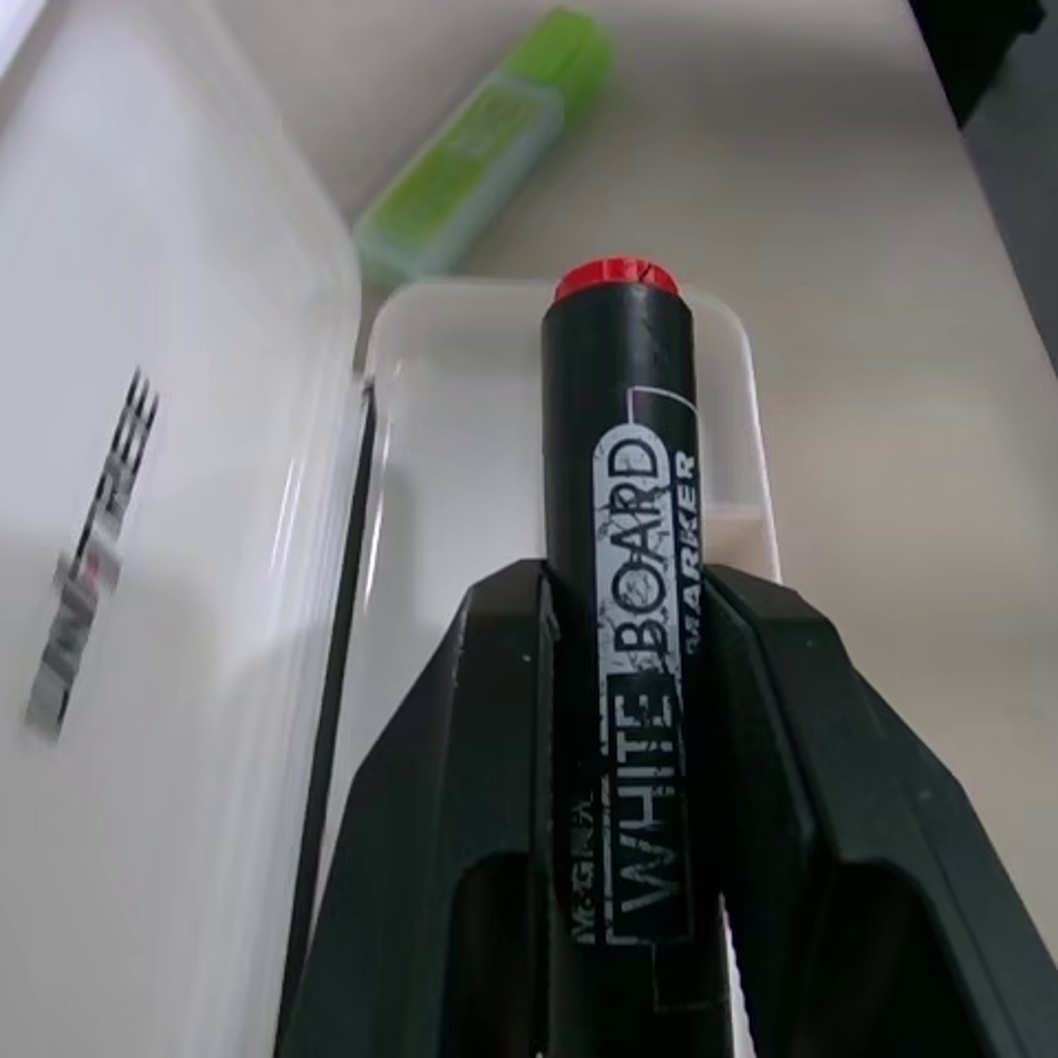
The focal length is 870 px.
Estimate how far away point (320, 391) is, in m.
0.187
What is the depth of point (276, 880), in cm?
14.6
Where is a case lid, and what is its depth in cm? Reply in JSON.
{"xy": [111, 419], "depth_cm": 12.8}
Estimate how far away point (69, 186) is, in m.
0.122
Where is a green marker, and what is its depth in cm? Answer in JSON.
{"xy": [415, 232], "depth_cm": 22.3}
